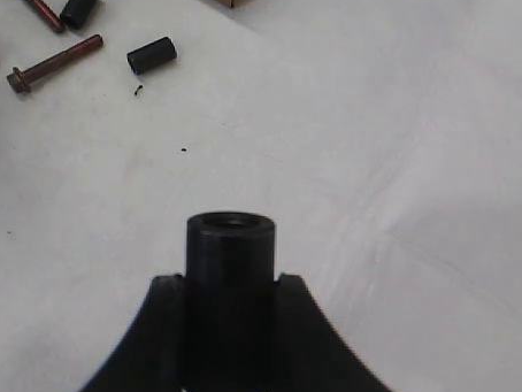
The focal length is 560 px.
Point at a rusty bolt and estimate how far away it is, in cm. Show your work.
Pixel: (20, 81)
Edge pixels: (10, 84), (101, 47)
Span in pixels = √((101 − 10)² + (84 − 47)²) = 98 px
Physical span ≈ 6.9 cm
Depth = focal length × physical span ÷ span in pixels = 560 × 6.9 ÷ 98 = 39.4 cm
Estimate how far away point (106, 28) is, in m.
0.424
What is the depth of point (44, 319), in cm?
36.1
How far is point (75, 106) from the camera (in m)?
0.404
